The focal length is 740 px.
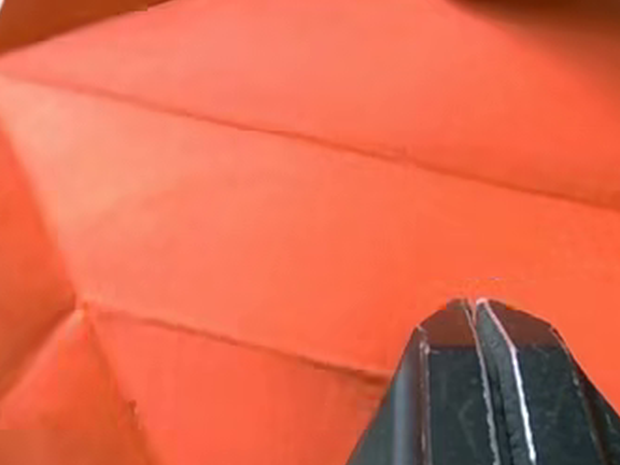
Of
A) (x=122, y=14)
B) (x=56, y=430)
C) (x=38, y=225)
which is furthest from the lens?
(x=122, y=14)

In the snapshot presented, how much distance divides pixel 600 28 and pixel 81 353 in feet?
0.35

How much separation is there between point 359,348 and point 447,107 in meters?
0.05

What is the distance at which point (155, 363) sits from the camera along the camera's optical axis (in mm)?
97

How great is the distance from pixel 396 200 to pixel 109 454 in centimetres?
5.4

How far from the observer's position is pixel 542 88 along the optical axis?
0.13 meters

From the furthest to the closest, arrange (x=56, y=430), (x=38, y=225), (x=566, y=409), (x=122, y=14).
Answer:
1. (x=122, y=14)
2. (x=38, y=225)
3. (x=56, y=430)
4. (x=566, y=409)

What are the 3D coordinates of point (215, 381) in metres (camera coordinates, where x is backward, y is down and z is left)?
(-0.095, 0.019, 0.012)

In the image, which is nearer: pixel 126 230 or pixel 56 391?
pixel 56 391

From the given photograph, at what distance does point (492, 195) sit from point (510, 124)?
0.053 feet

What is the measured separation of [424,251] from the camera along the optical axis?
10.6 centimetres

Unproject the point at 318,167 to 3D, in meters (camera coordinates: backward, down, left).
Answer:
(-0.117, -0.010, -0.002)

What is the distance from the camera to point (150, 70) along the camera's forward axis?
0.13m

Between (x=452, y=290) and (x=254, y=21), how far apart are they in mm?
64

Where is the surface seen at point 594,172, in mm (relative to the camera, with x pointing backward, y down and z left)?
(-117, -10, -47)

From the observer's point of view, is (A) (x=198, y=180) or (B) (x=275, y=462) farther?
(A) (x=198, y=180)

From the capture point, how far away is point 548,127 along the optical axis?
12.4 centimetres

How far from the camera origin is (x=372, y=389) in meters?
0.09

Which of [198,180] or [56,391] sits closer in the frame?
[56,391]

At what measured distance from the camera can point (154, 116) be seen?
12.3 centimetres

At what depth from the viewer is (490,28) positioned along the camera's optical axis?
5.45 inches

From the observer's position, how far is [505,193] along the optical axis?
0.377 feet

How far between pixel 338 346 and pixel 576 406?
3.9 cm
